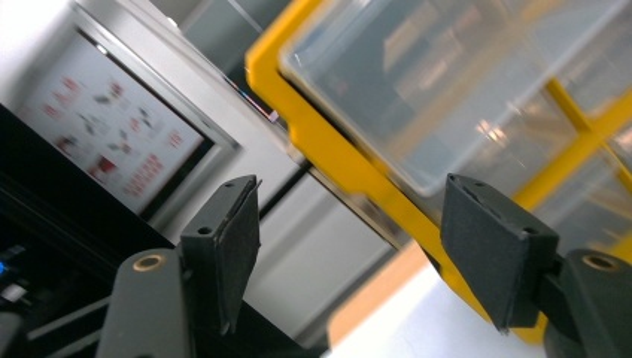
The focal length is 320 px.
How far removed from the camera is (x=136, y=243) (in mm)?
1173

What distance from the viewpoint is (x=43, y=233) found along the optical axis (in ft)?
3.463

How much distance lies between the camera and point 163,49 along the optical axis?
125.9 centimetres

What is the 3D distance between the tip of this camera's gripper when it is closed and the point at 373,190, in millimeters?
100

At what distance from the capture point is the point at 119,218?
115.2cm

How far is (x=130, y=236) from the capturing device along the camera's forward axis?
116.5cm

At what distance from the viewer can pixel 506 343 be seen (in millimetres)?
287

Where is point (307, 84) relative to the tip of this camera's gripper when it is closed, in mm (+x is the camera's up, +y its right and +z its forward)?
(63, -15, 74)

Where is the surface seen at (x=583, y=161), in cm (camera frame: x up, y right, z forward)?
(1.2, 18.4, 22.1)

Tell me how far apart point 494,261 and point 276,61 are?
15.3 centimetres

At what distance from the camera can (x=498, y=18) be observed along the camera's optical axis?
195mm

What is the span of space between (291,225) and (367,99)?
4.295 ft

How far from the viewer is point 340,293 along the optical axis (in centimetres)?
157.4

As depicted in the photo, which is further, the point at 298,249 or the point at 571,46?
the point at 298,249

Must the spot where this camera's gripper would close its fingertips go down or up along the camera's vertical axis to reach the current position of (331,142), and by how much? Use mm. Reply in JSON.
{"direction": "up", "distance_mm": 30}

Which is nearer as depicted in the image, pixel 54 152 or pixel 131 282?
pixel 131 282

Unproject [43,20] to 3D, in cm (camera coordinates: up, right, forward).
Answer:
(59.4, -101.8, 120.0)

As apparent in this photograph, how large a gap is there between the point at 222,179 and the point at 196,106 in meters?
0.315

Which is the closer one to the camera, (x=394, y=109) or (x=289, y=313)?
(x=394, y=109)

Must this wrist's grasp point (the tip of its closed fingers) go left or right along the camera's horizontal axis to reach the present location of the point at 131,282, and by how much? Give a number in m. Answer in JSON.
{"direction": "left", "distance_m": 0.045}

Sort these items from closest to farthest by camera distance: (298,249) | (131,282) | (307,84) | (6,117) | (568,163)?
(131,282), (307,84), (568,163), (6,117), (298,249)

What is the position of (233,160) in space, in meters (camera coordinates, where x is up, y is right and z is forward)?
(0.080, -0.351, 1.361)

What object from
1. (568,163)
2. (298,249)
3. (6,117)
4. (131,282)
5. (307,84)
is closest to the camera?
(131,282)

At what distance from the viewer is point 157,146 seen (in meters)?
1.305

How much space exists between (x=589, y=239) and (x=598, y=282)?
9.93 inches

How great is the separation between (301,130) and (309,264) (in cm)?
139.2

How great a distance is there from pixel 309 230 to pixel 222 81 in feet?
2.813
